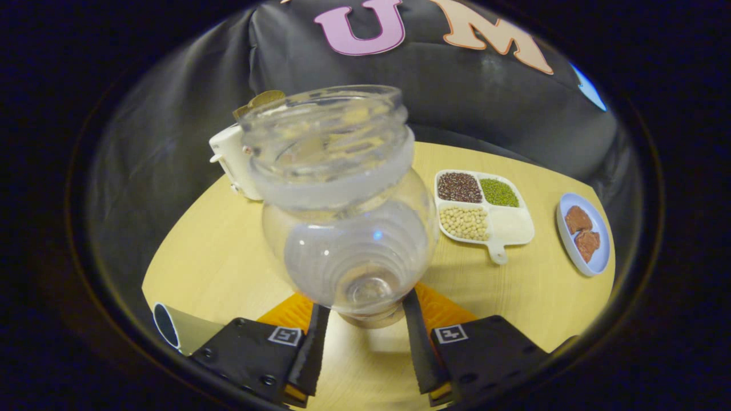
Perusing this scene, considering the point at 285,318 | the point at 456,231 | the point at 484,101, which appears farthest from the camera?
the point at 484,101

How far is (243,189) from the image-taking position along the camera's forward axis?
0.967ft

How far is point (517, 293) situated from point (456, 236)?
0.12m

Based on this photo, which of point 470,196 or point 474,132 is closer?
point 470,196

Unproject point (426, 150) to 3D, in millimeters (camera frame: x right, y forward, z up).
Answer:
(114, 343, 142)

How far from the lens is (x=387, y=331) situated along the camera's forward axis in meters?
0.16

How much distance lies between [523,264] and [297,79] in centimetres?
85.4

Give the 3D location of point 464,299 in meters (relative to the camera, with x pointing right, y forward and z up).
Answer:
(0.104, 0.165, -0.109)

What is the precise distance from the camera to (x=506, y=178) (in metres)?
0.26

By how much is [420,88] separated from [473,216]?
428 millimetres

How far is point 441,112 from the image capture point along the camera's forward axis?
1.381ft

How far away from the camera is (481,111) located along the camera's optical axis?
0.36 m

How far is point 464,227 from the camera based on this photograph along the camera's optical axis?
20.7 cm

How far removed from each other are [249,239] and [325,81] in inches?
23.35

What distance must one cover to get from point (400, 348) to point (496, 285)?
0.440ft

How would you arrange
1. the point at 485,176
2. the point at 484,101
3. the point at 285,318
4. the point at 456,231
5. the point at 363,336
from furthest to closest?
the point at 484,101 → the point at 485,176 → the point at 456,231 → the point at 363,336 → the point at 285,318

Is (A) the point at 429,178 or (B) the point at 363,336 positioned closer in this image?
(B) the point at 363,336

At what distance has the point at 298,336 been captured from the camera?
0.201 ft

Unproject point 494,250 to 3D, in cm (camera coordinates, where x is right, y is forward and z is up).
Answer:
(14.6, 17.9, -5.0)

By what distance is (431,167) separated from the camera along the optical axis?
1.000ft

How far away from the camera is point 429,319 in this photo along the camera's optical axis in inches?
3.28

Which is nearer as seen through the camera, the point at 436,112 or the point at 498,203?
the point at 498,203

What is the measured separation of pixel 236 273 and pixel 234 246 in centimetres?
5.8
